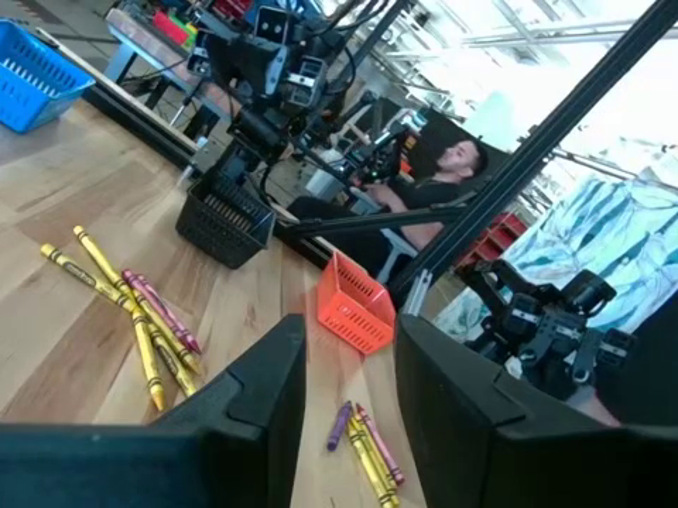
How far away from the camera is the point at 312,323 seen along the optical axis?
596mm

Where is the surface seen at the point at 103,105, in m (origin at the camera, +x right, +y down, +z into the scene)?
(-0.356, -0.225, 0.670)

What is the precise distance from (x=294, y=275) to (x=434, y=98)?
3773 mm

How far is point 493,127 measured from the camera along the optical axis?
393.9cm

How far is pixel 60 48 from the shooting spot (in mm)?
700

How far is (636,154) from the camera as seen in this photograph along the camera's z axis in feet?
11.084

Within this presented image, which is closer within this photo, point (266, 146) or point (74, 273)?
point (74, 273)

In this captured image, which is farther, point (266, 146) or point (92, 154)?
point (266, 146)

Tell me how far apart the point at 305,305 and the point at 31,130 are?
1.260 feet

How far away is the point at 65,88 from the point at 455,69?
4.185 meters

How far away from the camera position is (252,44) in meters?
0.508

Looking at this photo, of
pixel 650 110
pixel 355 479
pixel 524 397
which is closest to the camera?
pixel 524 397

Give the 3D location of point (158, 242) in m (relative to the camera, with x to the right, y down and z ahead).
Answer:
(-0.196, -0.013, 0.486)

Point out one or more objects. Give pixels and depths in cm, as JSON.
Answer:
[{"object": "central crayons", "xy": [134, 318], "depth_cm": 36.1}]

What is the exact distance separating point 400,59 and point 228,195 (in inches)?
157.39

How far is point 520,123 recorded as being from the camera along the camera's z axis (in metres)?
3.939

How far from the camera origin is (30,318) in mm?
291

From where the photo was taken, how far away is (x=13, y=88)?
0.425 m
